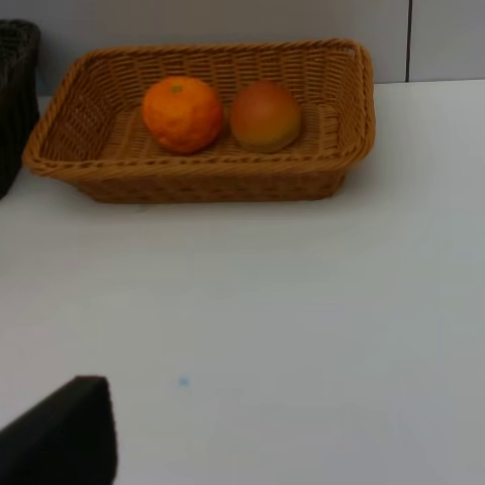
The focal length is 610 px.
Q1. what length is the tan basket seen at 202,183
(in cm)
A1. about 30.0 centimeters

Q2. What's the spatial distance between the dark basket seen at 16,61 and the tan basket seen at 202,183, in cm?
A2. about 21.2 centimeters

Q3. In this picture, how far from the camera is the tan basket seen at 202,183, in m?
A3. about 0.530 meters

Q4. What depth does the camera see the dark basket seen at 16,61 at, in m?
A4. about 0.562 meters

